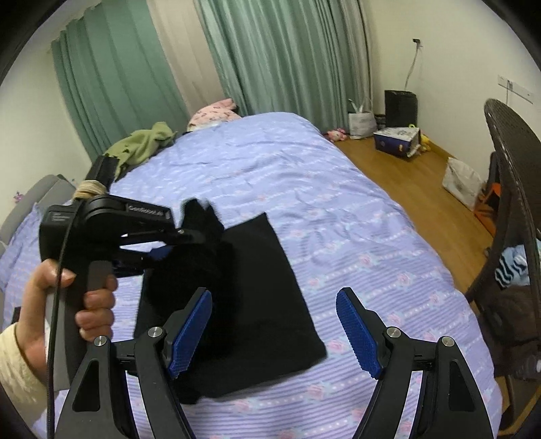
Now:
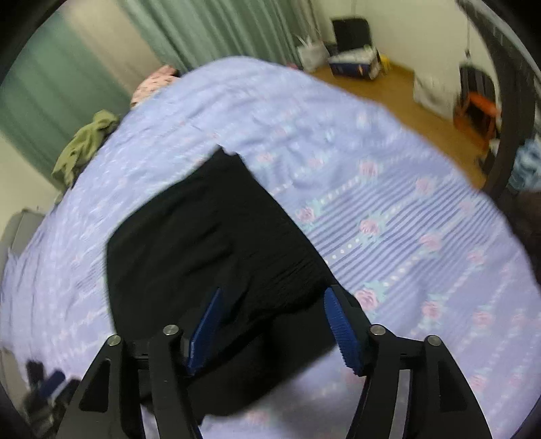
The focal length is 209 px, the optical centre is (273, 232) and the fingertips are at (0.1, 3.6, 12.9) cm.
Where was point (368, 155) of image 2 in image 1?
[369, 251]
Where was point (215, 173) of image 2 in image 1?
[253, 227]
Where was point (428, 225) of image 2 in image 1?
[397, 308]
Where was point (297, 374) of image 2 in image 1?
[284, 379]
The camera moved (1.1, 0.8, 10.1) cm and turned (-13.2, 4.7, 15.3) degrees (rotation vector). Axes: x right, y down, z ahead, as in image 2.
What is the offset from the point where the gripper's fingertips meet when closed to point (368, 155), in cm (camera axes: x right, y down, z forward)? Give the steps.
Match in image 1: (369, 251)
Lens distortion: too large to triangulate
Depth: about 22.1 cm
Right of the camera: about 11.5 cm
Down from the camera: about -9.3 cm
Offset = (right, down, depth) - fingertips = (11.5, -9.3, 22.1) - (0.1, 3.6, 12.9) = (11.4, -12.9, 9.2) cm
Between the fingers? no
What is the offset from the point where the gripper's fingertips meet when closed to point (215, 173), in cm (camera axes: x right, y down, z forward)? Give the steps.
Match in image 1: (253, 227)
Lens distortion: too large to triangulate
Depth: about 24.9 cm
Right of the camera: about -7.4 cm
Down from the camera: about -7.6 cm
Offset = (right, down, depth) - fingertips = (-7.4, -7.6, 24.9) - (0.1, 3.6, 12.9) = (-7.5, -11.2, 12.0) cm
Between the fingers? no
